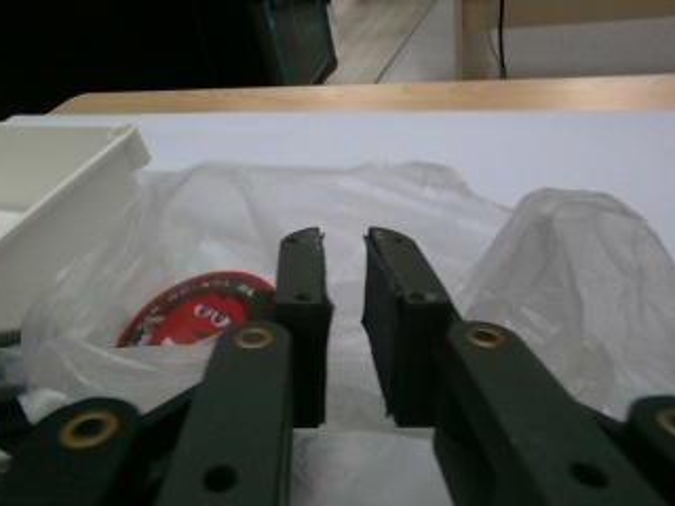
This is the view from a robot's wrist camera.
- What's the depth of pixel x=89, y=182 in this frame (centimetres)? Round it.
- 26 centimetres
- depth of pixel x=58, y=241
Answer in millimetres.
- 248 millimetres
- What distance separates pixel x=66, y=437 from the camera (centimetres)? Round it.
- 5 centimetres
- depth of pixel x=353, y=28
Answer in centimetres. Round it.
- 266 centimetres
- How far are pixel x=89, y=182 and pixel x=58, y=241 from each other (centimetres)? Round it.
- 4 centimetres
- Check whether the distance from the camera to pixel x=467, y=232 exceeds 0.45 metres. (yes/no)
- no
